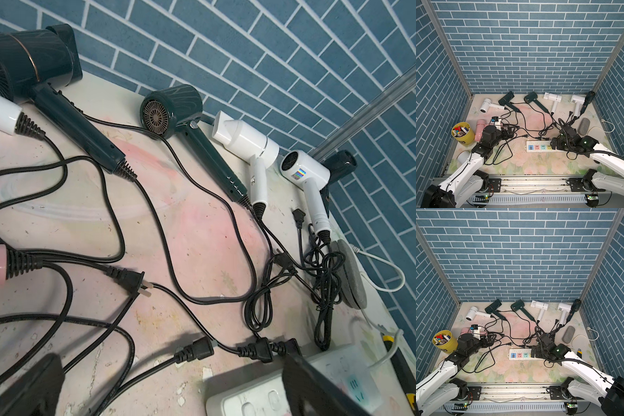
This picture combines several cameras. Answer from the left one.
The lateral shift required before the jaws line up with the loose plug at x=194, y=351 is two centimetres right.
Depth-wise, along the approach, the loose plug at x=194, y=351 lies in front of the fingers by ten centimetres.
